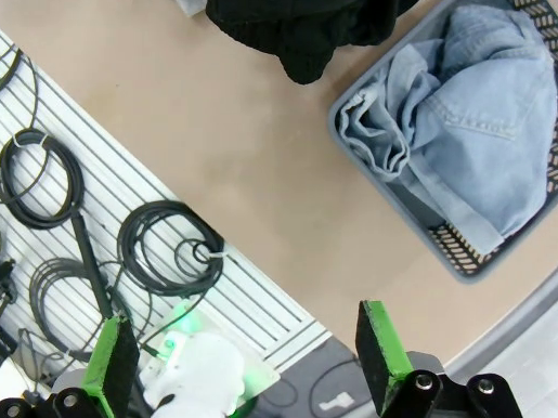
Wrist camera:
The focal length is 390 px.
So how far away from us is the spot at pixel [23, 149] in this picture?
59.0 centimeters.
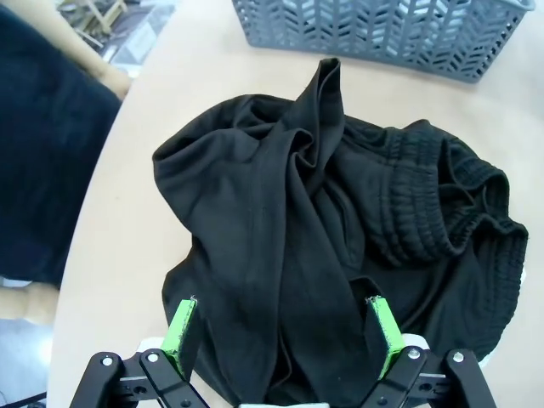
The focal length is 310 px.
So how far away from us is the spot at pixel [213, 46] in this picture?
33.3 centimeters.
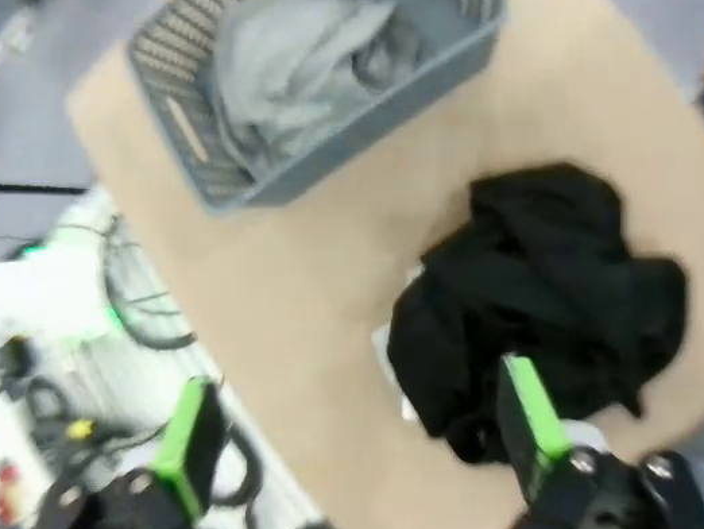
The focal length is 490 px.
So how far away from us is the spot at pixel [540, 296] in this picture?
34.9 centimeters.
